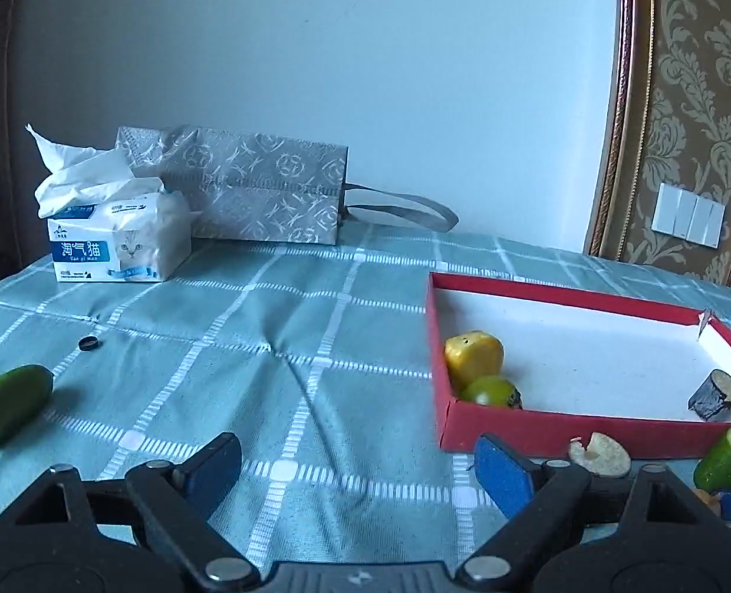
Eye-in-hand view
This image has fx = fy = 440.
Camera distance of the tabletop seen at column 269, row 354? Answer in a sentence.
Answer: It's about 29.5 cm away.
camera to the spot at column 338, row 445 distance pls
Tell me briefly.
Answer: Looks like 22.3 cm.
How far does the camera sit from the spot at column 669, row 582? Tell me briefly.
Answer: 4.3 cm from the camera.
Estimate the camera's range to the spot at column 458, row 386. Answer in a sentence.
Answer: The depth is 25.2 cm.
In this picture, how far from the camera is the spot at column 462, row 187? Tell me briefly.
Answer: Somewhere near 76.3 cm.
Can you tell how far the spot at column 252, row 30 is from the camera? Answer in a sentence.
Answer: I'd say 68.4 cm.
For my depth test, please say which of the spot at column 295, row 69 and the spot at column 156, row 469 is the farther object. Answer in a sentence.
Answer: My answer is the spot at column 295, row 69.
